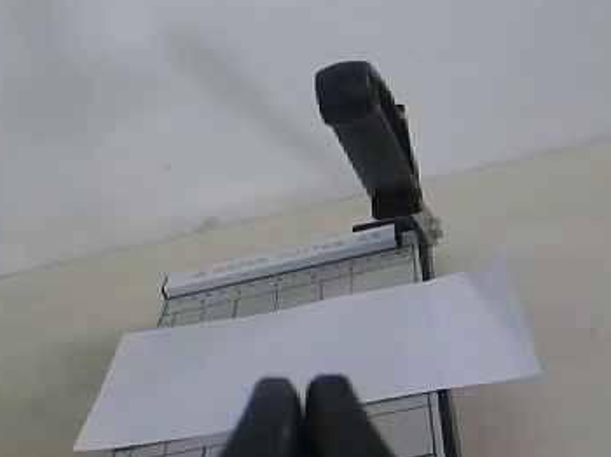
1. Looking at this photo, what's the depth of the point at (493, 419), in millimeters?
roughly 450 millimeters
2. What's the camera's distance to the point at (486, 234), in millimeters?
roughly 600 millimeters
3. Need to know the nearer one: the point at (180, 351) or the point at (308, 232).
the point at (180, 351)
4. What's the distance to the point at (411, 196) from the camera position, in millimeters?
roughly 350 millimeters
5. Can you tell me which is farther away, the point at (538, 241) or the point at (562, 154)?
the point at (562, 154)
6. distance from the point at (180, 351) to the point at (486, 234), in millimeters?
roughly 226 millimeters
